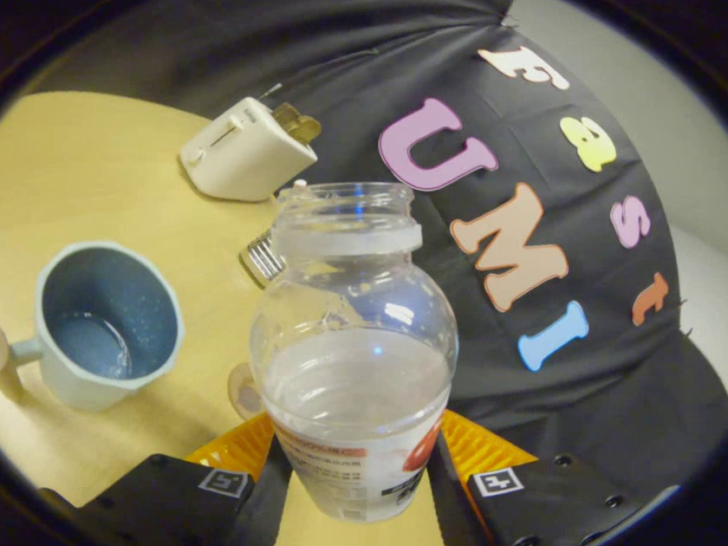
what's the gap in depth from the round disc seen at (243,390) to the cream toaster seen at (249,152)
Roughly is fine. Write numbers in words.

twelve centimetres

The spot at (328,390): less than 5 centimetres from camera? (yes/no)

no

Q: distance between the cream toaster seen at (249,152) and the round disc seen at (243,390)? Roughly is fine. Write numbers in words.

thirty-five centimetres

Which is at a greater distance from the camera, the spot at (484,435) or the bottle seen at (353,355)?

the spot at (484,435)

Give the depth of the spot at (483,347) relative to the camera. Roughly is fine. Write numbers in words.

eighty-one centimetres

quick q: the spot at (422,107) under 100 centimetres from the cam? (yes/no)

yes

